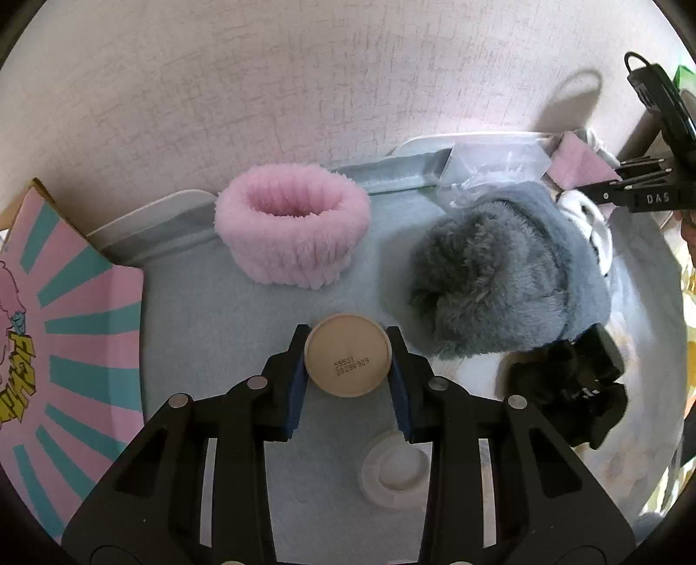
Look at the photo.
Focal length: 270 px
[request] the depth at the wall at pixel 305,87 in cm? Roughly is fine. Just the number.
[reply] 9
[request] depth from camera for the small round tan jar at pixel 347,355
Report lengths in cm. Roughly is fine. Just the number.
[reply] 9
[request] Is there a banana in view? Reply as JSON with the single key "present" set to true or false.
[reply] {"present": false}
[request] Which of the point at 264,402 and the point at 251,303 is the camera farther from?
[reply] point at 251,303
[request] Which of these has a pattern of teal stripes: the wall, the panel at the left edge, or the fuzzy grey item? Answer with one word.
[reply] panel
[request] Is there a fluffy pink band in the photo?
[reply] Yes, there is.
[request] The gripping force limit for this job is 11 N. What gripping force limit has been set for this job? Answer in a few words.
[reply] 11 N
